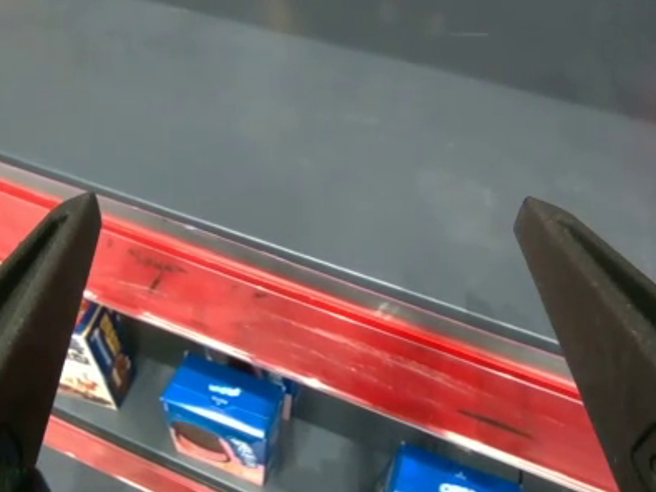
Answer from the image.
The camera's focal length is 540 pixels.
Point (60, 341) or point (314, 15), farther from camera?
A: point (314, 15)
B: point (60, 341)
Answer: A: point (314, 15)
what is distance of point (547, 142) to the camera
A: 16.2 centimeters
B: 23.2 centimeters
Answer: B: 23.2 centimeters
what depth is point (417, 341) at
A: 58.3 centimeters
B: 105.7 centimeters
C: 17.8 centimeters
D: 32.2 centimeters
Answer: C: 17.8 centimeters
